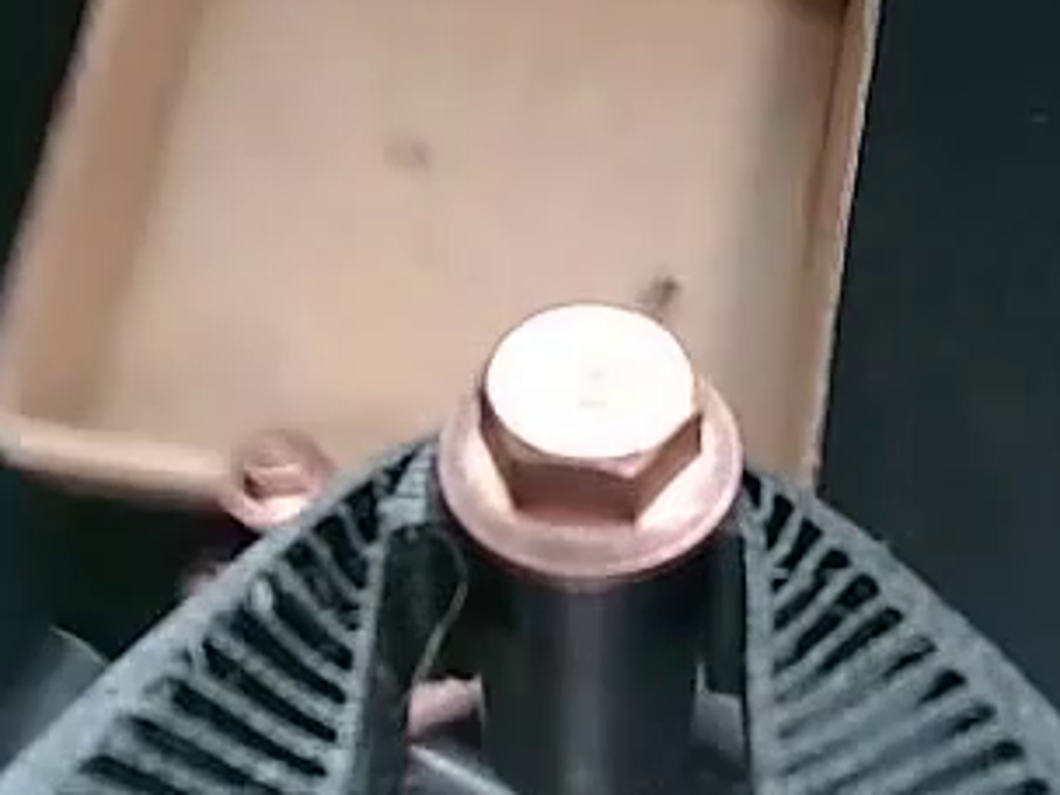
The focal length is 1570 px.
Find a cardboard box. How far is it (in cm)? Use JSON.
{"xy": [451, 57], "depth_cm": 37.3}
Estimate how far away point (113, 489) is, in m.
0.316
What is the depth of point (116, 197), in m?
0.334
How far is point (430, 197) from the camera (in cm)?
36.0
